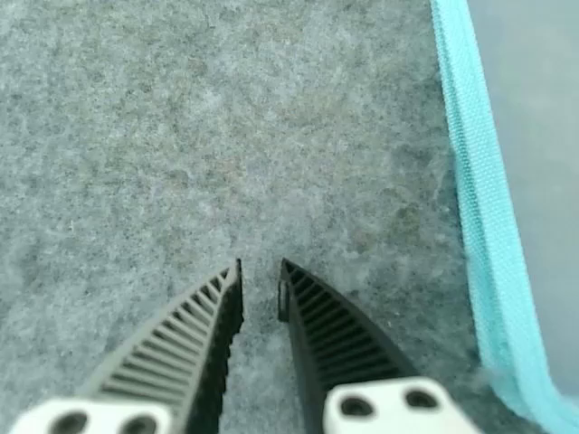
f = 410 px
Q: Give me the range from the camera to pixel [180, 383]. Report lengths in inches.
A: The depth is 3.2 inches.
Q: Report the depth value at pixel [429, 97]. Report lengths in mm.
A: Estimated at 167 millimetres.
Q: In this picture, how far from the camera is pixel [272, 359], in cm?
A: 14.1 centimetres from the camera.
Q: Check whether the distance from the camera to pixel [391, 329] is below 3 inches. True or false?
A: false
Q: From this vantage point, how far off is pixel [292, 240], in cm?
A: It's about 15.2 centimetres away.
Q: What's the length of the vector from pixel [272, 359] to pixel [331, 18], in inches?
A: That's roughly 5.5 inches.
